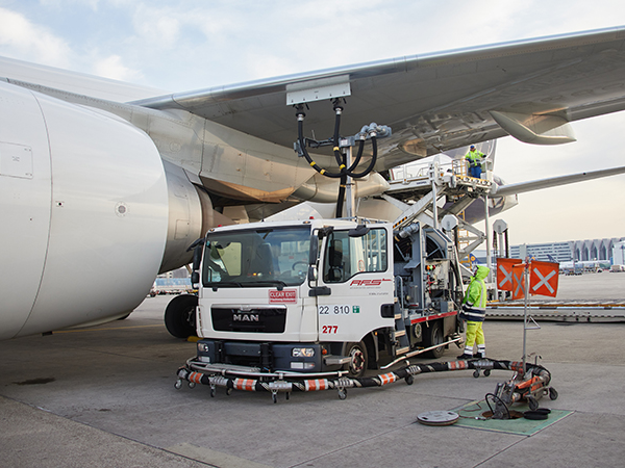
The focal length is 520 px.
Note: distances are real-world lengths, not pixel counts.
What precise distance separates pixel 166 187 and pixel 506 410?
5.25m

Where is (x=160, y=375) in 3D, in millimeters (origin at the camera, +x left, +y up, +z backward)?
(2288, -2155, -7992)

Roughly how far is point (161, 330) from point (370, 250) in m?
10.2

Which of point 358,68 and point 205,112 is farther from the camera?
point 205,112

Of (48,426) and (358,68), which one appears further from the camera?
(358,68)

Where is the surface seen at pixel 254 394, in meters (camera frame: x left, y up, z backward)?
(0.73, -2.05, -6.63)

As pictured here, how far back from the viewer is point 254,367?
6467mm

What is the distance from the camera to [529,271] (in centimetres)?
684

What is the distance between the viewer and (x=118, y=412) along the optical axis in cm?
581

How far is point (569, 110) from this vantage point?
969 cm

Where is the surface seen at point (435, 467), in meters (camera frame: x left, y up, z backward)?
(-0.90, -1.71, -3.74)

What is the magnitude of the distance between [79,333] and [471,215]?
1430 inches

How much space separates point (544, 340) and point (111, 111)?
30.6ft

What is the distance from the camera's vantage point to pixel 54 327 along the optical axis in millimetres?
6778

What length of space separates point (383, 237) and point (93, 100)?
214 inches

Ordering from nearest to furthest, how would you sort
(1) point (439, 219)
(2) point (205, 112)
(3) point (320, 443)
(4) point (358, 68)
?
1. (3) point (320, 443)
2. (4) point (358, 68)
3. (2) point (205, 112)
4. (1) point (439, 219)

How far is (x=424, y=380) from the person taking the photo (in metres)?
7.14

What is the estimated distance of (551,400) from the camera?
18.3 ft

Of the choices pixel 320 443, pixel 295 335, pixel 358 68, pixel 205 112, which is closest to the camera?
pixel 320 443

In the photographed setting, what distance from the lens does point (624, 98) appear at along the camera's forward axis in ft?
30.4

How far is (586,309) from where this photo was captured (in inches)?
532

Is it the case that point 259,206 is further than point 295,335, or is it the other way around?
point 259,206

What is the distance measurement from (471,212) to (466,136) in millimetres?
35128
